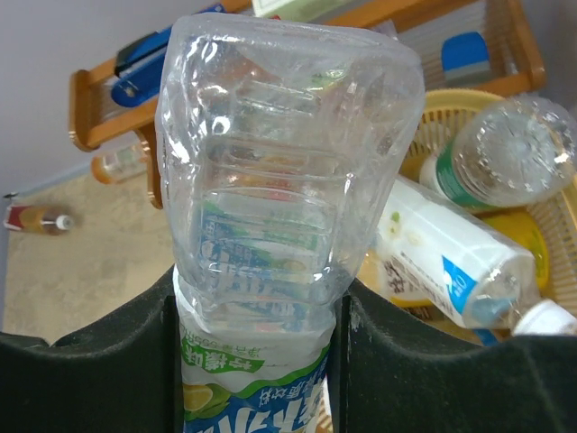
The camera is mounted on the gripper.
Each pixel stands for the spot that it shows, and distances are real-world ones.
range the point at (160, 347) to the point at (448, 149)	25.8cm.
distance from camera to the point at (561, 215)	27.6cm.
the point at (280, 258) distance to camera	9.0cm.
